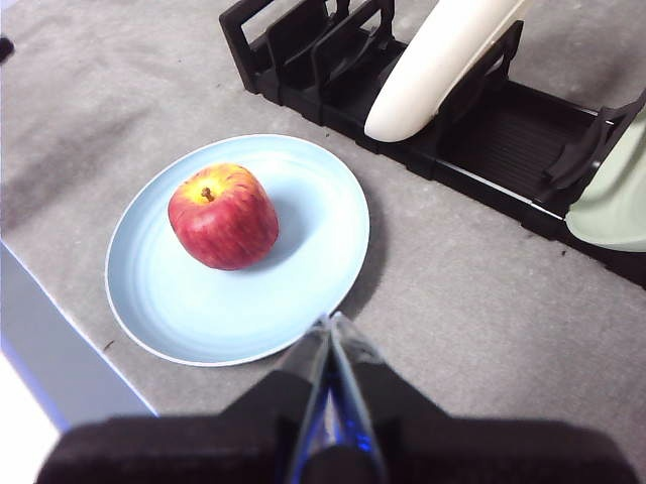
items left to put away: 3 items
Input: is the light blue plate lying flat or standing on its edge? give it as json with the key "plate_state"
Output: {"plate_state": "lying flat"}
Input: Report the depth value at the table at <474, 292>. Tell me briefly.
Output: Depth: 0.312 meters.
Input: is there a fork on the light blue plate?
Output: no, there's no fork
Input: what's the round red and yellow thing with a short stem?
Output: an apple
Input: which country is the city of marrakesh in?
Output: marrakesh is in morocco.
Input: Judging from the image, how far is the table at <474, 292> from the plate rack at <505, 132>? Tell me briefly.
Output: approx 0.148 meters
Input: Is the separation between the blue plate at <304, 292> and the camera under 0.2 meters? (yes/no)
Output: No.
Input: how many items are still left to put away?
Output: there are 3 items left to put away.
